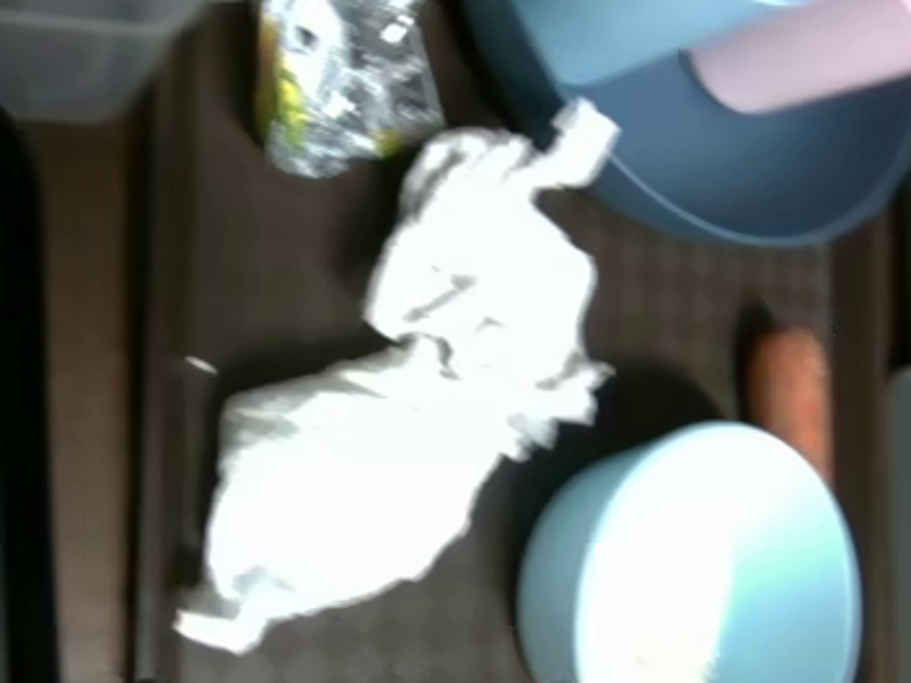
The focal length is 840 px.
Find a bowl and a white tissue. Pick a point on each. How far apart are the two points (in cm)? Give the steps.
Bowl: pixel (775, 179), depth ≈ 30.5 cm
White tissue: pixel (366, 446), depth ≈ 22.7 cm
Offset across the image ≈ 17.9 cm
Depth offset = 30.5 − 22.7 = 7.8 cm
Distance = √(offset across the image² + depth offset²) = √(17.9² + 7.8²) = 19.5 cm
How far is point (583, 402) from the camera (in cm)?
26.4
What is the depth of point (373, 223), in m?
0.261
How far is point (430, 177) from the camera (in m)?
0.228
